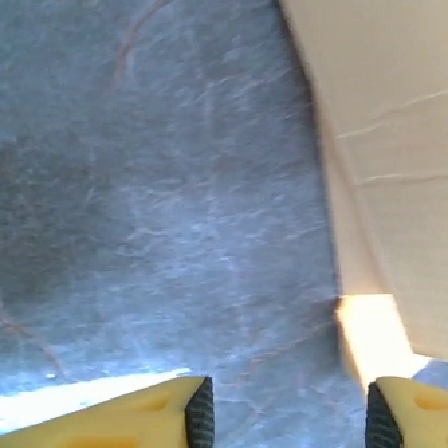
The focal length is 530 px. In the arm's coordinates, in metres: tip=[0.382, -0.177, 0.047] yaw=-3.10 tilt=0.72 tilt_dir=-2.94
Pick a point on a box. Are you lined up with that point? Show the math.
Box: at (437, 177)
Spot straight below the gripper: (177, 311)
Error right in the picture ≈ 0.038 m
Error up in the picture ≈ 0.033 m
Picture right, in the arm's axes = (cos(yaw), sin(yaw)) = (cos(-3.10), sin(-3.10)) = (-0.999, -0.042)
Picture up, in the arm's axes = (-sin(yaw), cos(yaw)) = (0.042, -0.999)
Move = error right · picture right + error up · picture up = 0.038 · (-0.999, -0.042) + 0.033 · (0.042, -0.999) = (-0.037, -0.035) m
Goal = tip + move = (0.382, -0.177) + (-0.037, -0.035) = (0.345, -0.212) m
Distance to move = √((-0.037)² + (-0.035)²) = 0.051 m
Lined up (within 0.02 m)? 0.051 ≥ 0.02, so no
